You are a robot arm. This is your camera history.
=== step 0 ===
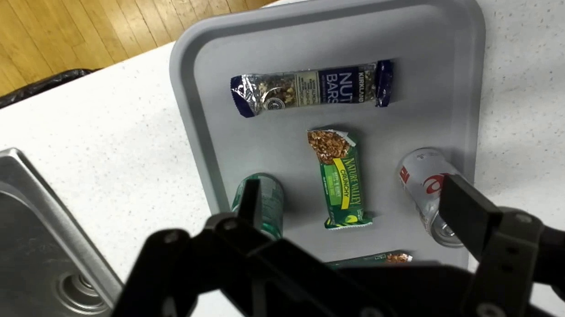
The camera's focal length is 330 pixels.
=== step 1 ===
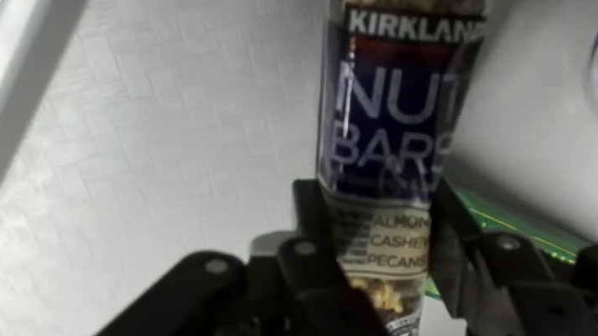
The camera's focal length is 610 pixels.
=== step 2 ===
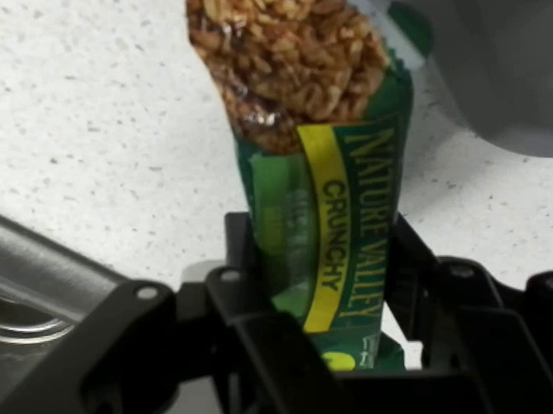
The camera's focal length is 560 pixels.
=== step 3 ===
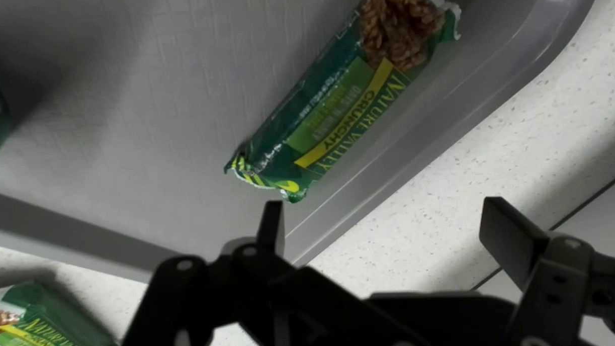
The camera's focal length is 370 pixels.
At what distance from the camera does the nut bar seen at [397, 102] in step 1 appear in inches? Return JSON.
{"value_in": 5.2}
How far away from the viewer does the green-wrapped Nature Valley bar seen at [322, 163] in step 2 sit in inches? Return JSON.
{"value_in": 5.2}
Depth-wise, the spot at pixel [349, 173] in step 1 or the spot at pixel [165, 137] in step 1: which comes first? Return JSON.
{"value": "spot at pixel [349, 173] in step 1"}
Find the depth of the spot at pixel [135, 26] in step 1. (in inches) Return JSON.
{"value_in": 7.3}
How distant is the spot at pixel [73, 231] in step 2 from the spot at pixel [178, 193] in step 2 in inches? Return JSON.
{"value_in": 1.9}
